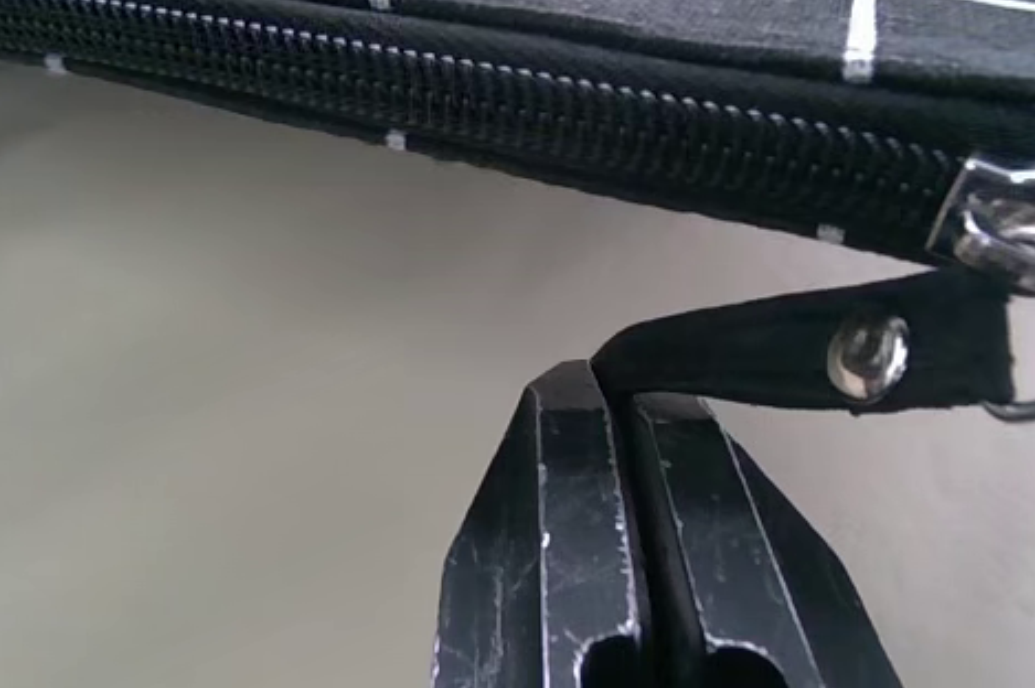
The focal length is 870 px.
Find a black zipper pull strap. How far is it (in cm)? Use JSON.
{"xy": [914, 342], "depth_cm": 6.9}
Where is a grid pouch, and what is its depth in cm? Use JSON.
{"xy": [930, 69], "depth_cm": 6.5}
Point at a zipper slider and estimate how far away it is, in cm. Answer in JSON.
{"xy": [1033, 228], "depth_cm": 6.3}
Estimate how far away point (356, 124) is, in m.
0.080
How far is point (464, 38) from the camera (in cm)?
7.5
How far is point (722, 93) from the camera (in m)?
0.068
